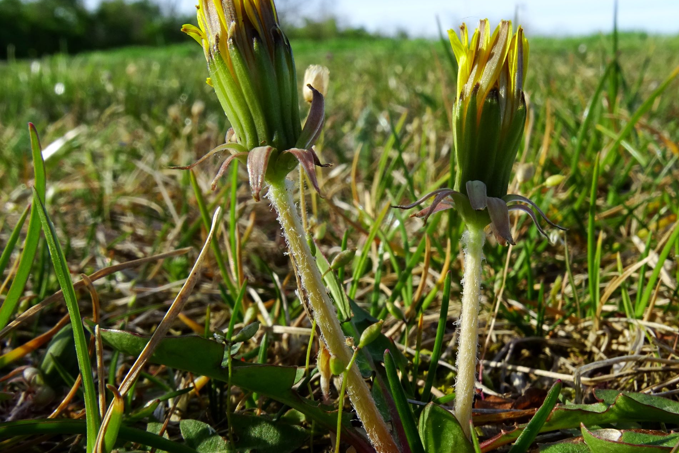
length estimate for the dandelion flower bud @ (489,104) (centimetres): 2.0
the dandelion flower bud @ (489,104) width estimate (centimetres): 0.8
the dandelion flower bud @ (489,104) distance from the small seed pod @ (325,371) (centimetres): 4.1
